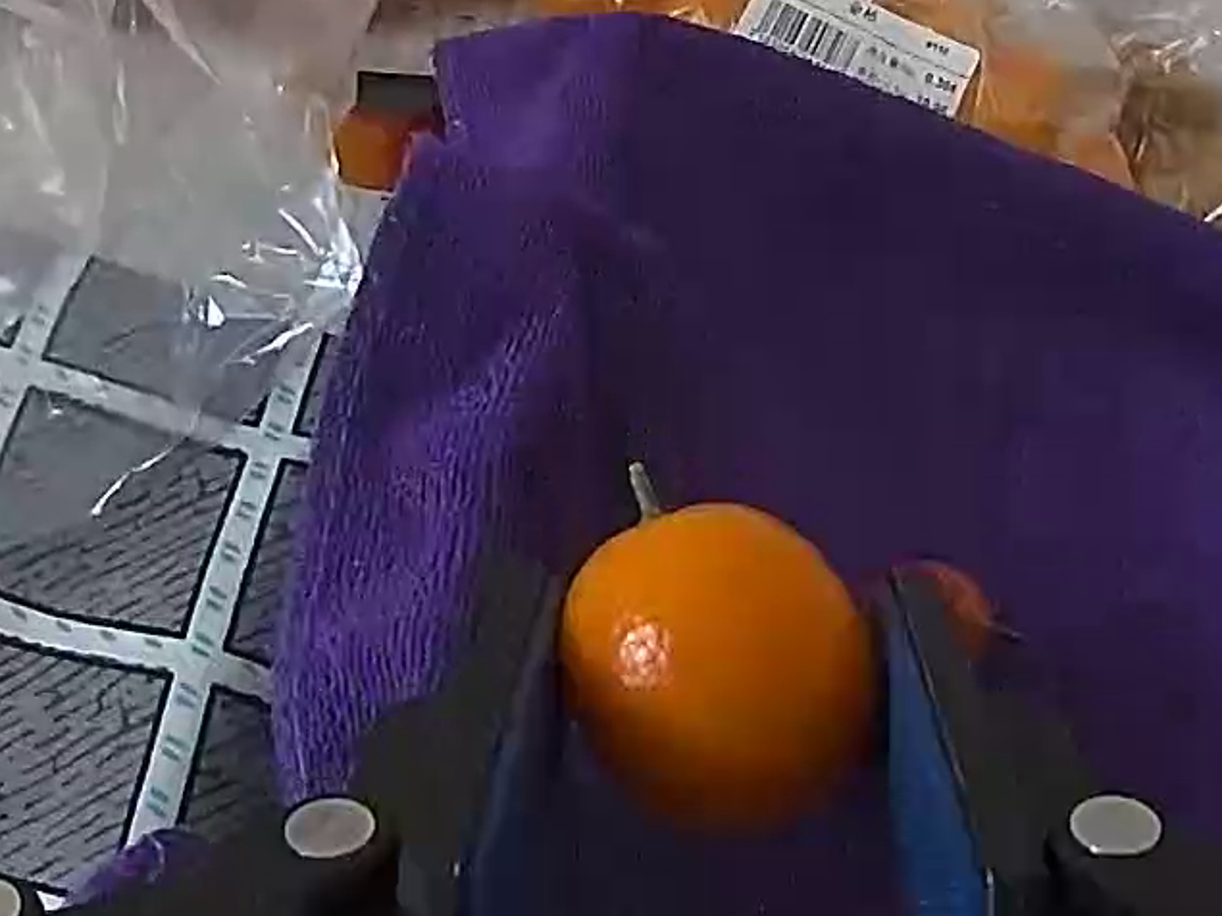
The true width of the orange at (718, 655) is 28 mm.
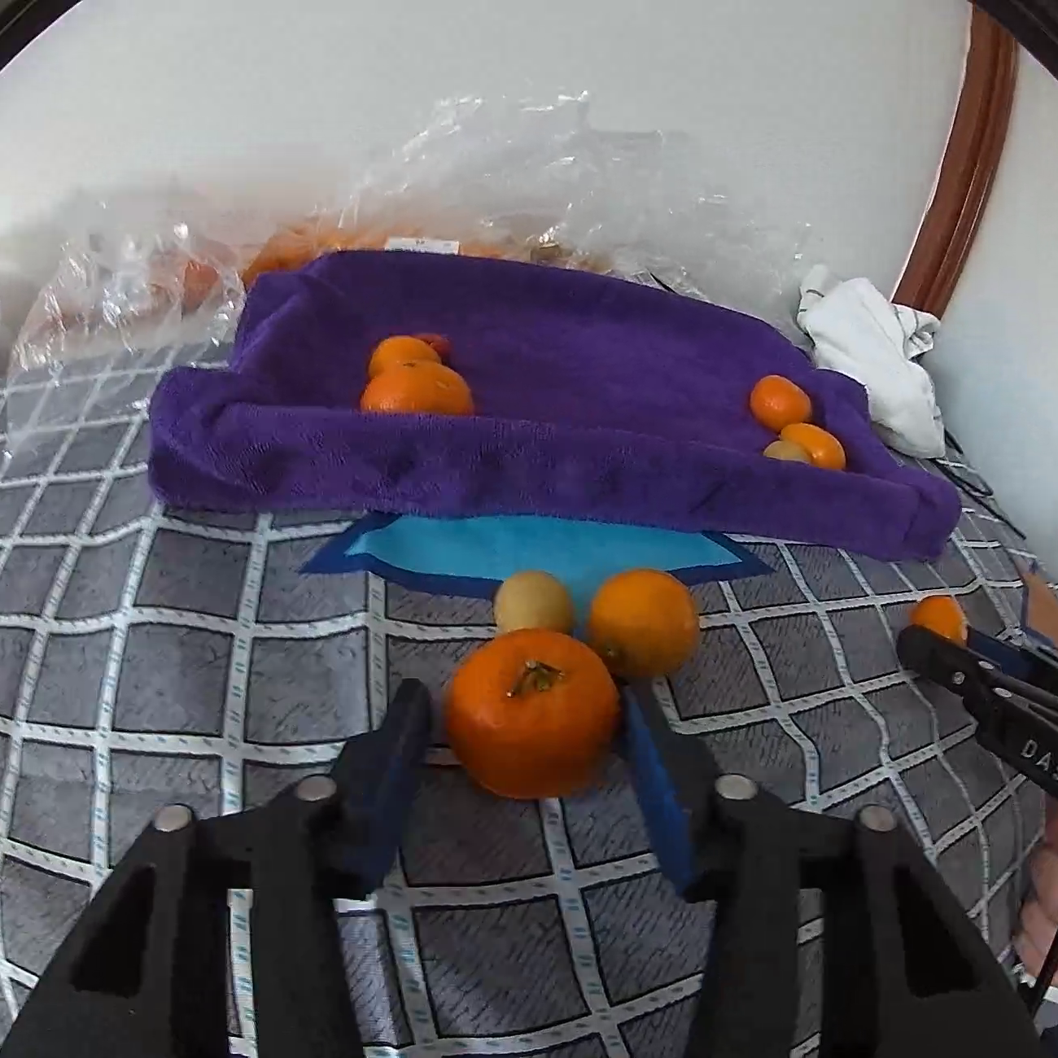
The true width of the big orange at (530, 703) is 39 mm.
